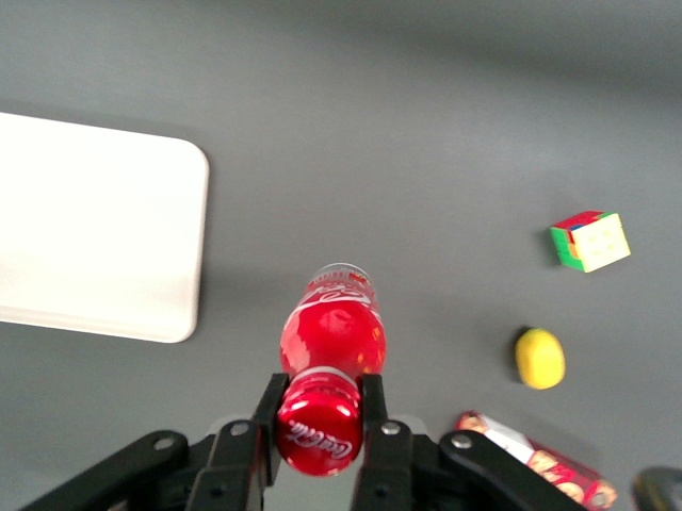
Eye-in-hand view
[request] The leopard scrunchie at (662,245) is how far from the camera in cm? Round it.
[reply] This image doesn't seem to have a leopard scrunchie in it.
